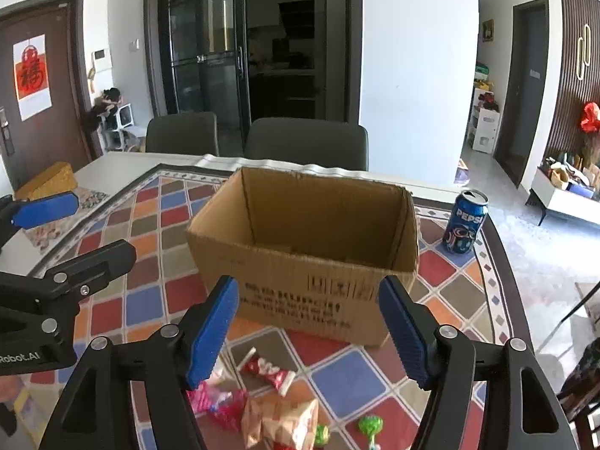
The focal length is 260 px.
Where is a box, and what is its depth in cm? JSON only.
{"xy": [308, 246], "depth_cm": 40.9}
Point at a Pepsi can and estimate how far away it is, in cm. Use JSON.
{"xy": [468, 213], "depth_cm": 37.0}
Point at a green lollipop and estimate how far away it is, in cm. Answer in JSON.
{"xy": [369, 424], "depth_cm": 18.9}
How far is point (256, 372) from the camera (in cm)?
24.8
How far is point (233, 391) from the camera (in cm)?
23.5
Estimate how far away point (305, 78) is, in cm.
284.4
